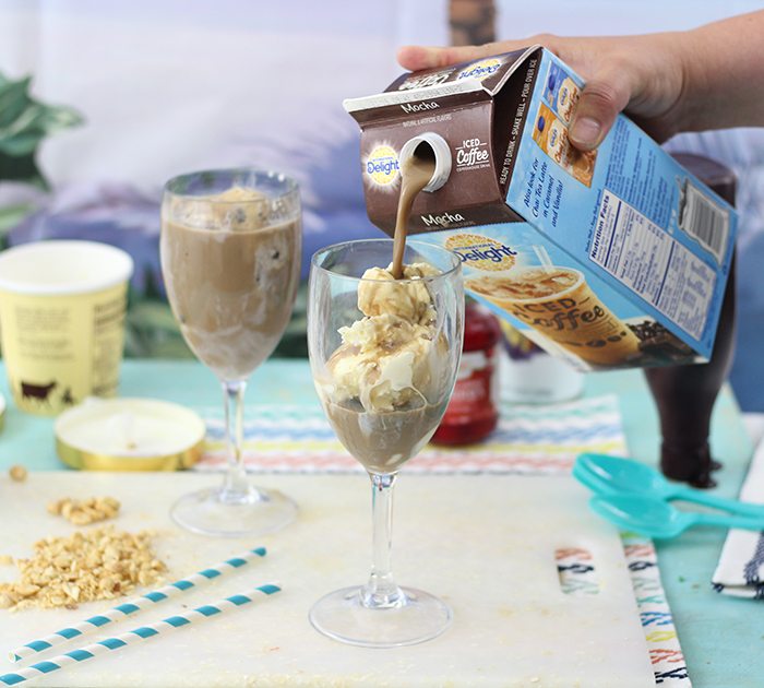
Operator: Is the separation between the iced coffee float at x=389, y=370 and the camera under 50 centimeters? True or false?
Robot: false
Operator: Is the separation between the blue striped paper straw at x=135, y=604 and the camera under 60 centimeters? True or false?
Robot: false
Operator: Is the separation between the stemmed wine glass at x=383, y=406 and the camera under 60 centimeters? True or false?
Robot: false
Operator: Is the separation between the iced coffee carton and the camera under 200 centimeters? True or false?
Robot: true
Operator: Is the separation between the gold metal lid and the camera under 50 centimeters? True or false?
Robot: false
